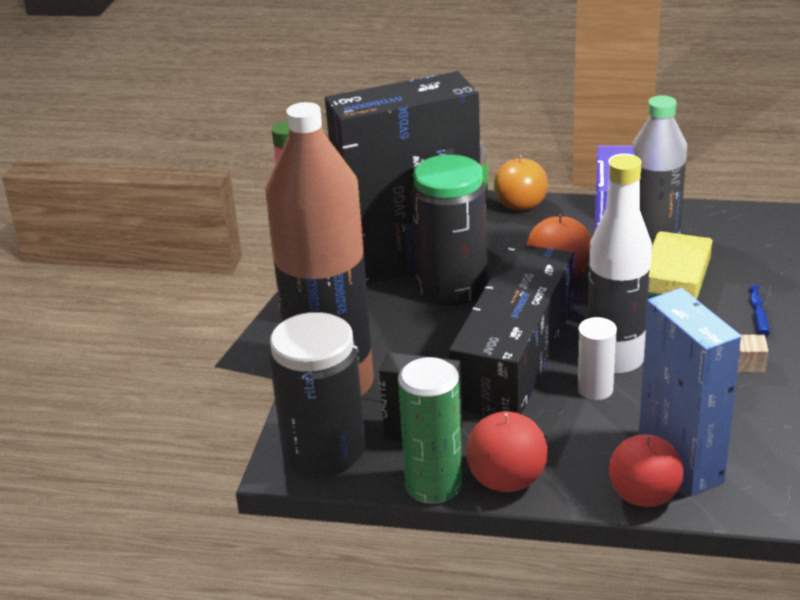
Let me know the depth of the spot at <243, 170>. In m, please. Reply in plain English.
About 3.3 metres from the camera.

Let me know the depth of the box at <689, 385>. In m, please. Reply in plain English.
About 1.1 metres from the camera.

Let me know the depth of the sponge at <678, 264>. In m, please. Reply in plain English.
About 1.4 metres from the camera.

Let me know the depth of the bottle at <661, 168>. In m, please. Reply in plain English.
About 1.5 metres from the camera.

